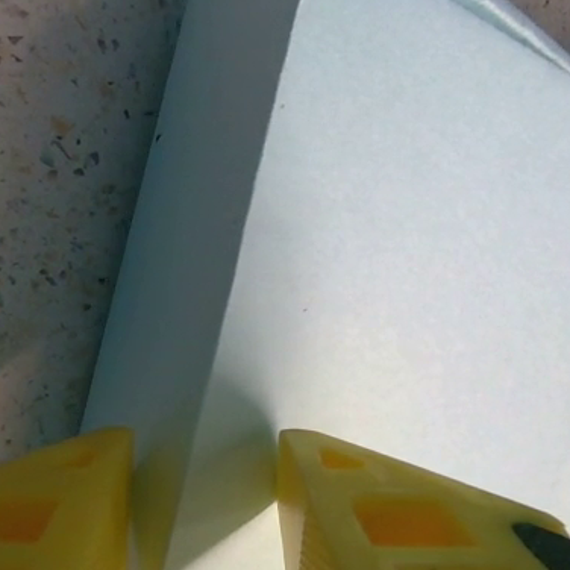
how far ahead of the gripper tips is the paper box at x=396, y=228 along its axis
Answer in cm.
2.7 centimeters

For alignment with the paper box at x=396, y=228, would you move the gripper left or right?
Right

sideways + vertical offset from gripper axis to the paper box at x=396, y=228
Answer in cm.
Right 3.3 centimeters, then up 2.8 centimeters

